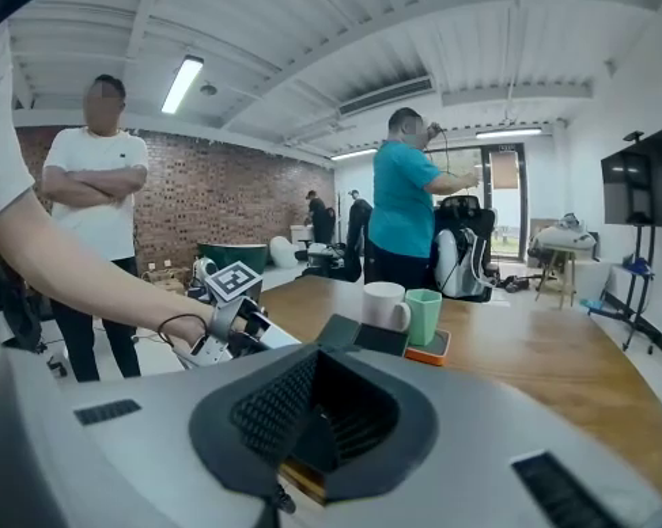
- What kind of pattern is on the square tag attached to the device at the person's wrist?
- It has a black-and-white blocky marker pattern.
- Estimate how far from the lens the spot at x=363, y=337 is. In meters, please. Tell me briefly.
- About 0.28 metres.
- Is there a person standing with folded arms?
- Yes, on the left
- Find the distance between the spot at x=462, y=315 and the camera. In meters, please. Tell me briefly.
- Roughly 0.52 metres from the viewpoint.
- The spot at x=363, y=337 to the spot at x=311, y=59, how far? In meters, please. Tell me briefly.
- Approximately 2.60 metres.
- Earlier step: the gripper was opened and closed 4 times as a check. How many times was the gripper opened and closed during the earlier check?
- It was opened and closed 4 times.
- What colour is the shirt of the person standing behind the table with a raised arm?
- Teal blue
